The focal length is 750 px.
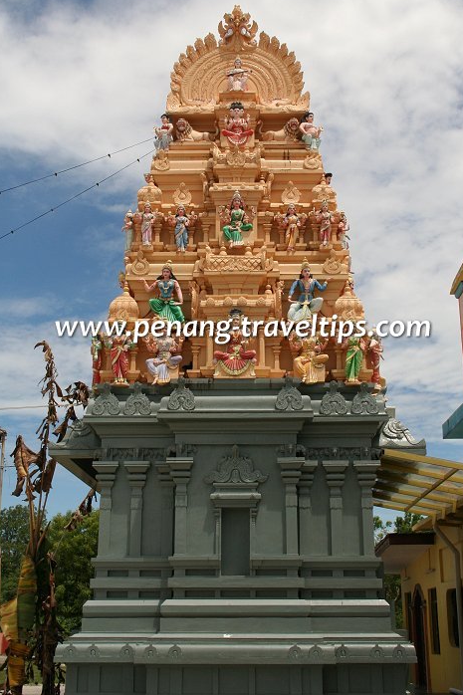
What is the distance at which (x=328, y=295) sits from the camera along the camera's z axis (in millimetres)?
17924

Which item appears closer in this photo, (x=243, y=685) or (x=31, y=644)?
(x=243, y=685)

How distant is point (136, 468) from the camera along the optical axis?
15.8 metres

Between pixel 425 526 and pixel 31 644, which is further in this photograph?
pixel 425 526

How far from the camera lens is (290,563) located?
575 inches

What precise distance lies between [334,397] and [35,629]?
9016 millimetres

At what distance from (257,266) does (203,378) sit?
3132 mm

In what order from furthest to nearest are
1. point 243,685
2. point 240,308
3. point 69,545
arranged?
point 69,545, point 240,308, point 243,685

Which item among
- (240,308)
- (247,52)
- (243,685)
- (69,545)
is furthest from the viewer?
(69,545)

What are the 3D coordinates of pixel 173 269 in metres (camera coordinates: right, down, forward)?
(-1.41, -1.91, 18.19)

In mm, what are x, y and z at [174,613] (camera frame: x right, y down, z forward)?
(-1073, 5039, 14285)

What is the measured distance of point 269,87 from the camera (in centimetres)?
2105

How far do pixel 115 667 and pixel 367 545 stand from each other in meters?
5.42

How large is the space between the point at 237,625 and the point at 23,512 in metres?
64.3

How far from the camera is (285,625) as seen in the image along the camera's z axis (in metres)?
14.2

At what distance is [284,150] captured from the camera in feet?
65.0

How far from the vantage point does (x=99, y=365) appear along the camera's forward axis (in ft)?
58.0

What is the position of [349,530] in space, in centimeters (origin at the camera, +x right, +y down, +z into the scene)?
(240, 370, 1518)

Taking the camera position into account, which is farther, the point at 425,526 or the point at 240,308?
the point at 425,526

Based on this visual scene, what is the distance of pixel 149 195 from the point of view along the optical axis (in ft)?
62.2

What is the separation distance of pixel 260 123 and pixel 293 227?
151 inches

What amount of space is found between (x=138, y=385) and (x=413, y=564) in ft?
52.1

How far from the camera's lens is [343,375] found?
17.0 meters
